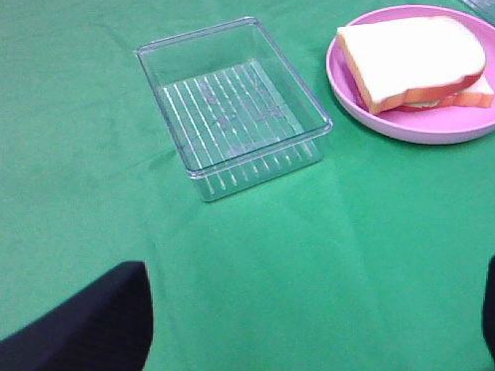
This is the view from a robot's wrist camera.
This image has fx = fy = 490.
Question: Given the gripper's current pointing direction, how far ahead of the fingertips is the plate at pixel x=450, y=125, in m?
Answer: 0.375 m

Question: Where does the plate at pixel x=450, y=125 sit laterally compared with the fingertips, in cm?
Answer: right: 14.1 cm

